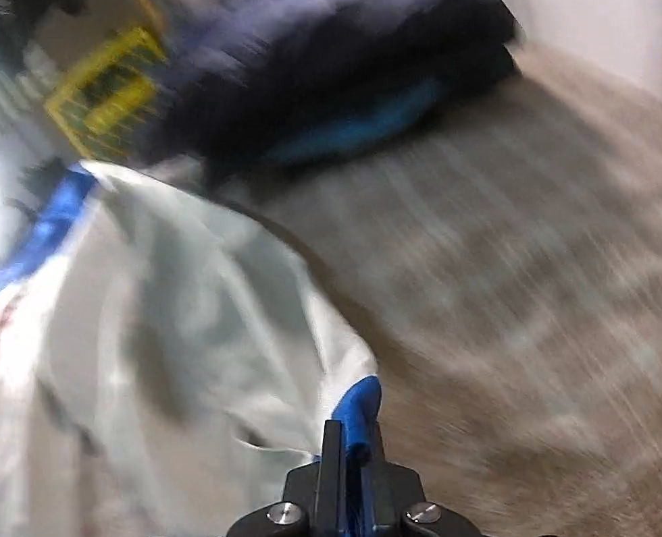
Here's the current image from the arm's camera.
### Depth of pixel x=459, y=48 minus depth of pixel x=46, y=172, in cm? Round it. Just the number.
-72

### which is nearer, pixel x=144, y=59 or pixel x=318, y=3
pixel x=318, y=3

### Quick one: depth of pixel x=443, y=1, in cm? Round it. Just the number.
26

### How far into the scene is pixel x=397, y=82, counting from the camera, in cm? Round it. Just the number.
31

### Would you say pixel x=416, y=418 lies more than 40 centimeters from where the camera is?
no

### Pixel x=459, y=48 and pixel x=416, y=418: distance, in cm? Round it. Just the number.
28

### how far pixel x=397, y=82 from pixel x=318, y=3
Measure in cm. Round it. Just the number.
9

